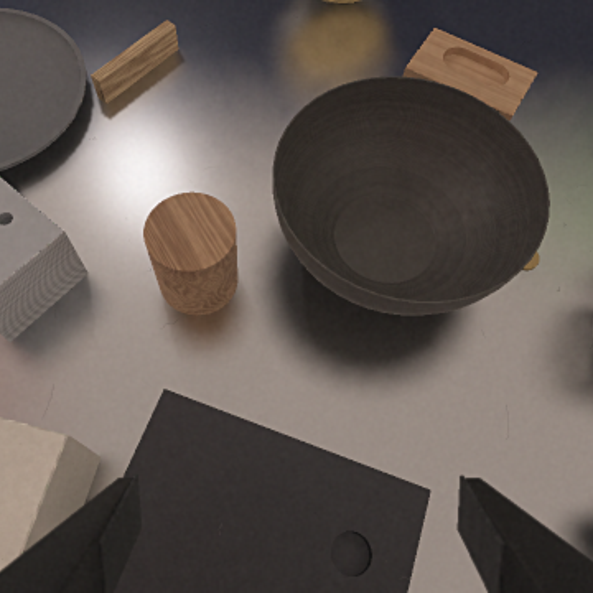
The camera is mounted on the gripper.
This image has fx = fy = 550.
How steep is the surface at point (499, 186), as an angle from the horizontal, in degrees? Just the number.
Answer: 61
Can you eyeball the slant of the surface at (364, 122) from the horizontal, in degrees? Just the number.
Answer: 62
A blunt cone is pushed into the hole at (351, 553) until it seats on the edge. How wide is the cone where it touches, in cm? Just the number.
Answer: 2.0
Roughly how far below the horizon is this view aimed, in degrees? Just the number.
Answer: 64
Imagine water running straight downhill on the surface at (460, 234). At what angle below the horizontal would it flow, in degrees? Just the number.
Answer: 38
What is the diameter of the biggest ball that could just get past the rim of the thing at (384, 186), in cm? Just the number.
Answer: 14.3
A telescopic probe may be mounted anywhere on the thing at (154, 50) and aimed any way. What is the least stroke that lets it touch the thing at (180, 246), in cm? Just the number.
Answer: 13.1
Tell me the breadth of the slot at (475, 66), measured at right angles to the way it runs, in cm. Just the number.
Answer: 2.2
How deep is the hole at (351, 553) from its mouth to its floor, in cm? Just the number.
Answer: 0.7
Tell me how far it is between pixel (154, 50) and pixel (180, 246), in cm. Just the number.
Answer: 19.3
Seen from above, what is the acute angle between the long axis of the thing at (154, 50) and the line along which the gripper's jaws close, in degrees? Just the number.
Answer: 50
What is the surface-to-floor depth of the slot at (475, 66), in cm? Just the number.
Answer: 0.6
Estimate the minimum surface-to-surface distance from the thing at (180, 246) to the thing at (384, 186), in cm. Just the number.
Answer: 2.2
